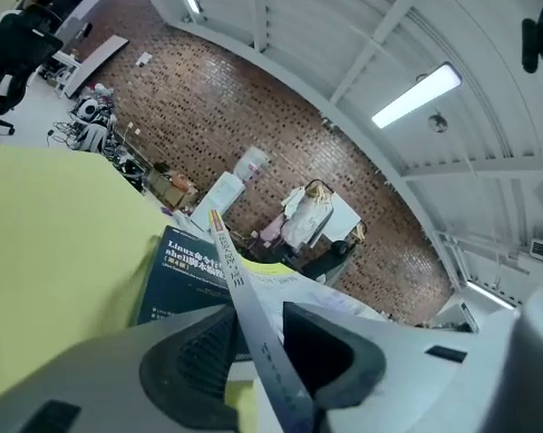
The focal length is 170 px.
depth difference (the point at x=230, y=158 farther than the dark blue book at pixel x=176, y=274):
2.22 metres
